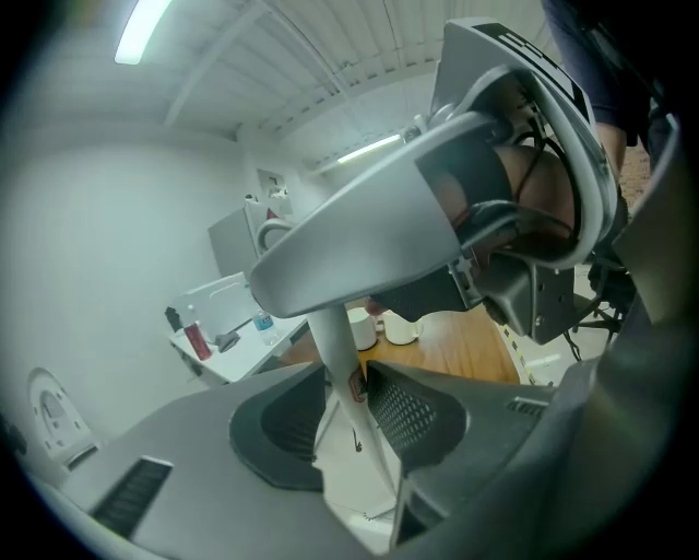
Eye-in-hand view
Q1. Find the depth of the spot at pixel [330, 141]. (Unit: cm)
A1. 267cm

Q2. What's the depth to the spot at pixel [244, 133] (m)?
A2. 1.50m

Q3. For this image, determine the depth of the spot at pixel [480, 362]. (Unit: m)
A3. 0.26m

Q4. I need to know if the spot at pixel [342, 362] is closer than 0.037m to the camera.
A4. no

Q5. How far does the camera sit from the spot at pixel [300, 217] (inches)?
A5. 93in

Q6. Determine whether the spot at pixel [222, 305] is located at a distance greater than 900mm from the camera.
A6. no

